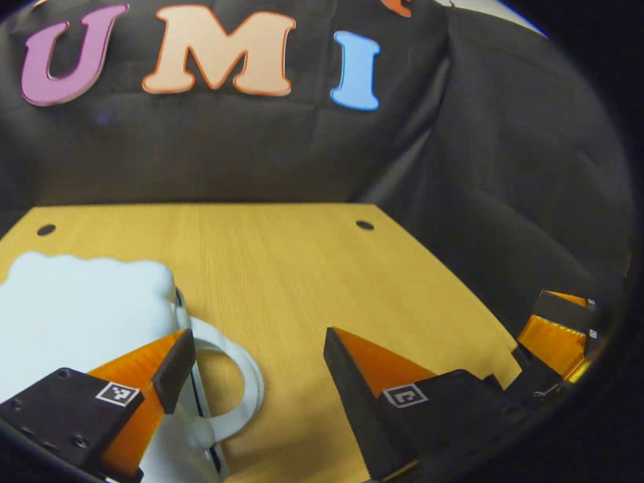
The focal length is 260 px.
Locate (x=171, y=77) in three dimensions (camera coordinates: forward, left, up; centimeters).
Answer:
(34.4, 28.6, 39.4)

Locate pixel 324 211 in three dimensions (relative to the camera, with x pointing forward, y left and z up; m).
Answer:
(0.701, -0.008, 0.094)

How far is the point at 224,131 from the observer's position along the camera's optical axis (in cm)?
48.7

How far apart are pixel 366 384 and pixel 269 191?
2.056ft

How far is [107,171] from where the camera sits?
0.40 m

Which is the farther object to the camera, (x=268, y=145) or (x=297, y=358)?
(x=268, y=145)

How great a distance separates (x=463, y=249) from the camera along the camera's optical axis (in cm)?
84.1

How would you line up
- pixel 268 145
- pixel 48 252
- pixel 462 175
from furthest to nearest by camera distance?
pixel 462 175 → pixel 268 145 → pixel 48 252

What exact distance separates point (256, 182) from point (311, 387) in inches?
21.34

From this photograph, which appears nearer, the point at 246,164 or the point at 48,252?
the point at 48,252

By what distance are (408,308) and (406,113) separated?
63.9 centimetres

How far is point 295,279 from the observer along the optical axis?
434 millimetres

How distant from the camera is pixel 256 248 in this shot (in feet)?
1.59

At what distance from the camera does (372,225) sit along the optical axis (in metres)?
0.69

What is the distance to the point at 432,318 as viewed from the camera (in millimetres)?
428

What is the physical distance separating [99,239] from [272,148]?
0.47m

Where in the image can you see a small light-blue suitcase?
(76,322)

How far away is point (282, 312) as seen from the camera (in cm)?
36.3
